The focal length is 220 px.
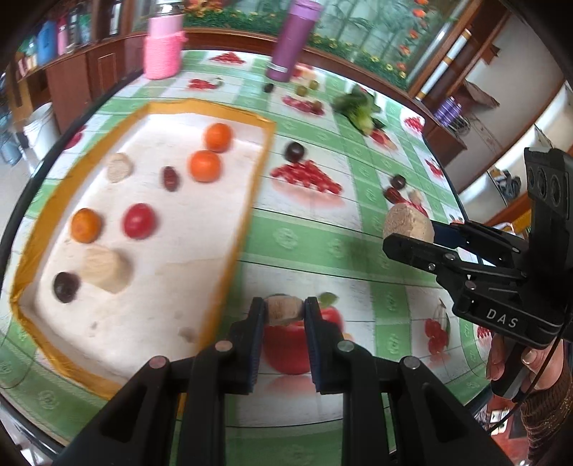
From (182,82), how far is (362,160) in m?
0.37

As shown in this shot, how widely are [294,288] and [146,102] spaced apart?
1.195 feet

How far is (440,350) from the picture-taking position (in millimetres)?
216

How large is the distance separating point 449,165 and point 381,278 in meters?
1.75

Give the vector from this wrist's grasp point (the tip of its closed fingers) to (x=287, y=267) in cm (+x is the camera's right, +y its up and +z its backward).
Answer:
(0.4, 1.5, -7.1)

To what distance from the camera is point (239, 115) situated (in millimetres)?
225

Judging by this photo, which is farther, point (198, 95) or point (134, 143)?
point (198, 95)

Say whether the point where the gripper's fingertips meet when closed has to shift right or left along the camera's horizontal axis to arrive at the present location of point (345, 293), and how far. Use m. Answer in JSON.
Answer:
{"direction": "right", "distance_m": 0.062}

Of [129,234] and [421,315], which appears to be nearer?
[129,234]

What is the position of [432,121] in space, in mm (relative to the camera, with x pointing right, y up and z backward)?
(981, 823, -1017)

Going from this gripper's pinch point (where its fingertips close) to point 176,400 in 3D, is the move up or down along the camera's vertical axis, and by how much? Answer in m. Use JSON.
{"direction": "down", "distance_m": 0.022}

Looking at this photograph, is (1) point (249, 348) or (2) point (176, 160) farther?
(2) point (176, 160)

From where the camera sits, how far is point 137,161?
199 mm

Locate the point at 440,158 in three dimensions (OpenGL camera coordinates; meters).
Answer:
(1.193, 0.668, -1.251)

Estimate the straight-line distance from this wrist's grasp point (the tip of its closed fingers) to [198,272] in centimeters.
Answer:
8.1

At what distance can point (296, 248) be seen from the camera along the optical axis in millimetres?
214

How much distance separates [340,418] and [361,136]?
44.8 cm

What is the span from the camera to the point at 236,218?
20.6cm

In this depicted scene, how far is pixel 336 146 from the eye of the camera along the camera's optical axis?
32.2 cm

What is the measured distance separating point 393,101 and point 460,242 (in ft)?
1.91

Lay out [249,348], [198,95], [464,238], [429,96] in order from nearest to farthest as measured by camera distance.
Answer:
1. [249,348]
2. [464,238]
3. [198,95]
4. [429,96]

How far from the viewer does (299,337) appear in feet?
0.58

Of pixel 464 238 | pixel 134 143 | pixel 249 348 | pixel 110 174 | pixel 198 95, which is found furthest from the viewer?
pixel 198 95

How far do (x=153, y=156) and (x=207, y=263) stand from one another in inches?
5.97

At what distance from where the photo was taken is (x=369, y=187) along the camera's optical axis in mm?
300

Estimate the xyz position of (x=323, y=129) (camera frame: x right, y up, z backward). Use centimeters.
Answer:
(7.0, 20.1, -33.7)

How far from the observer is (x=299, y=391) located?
0.15 meters
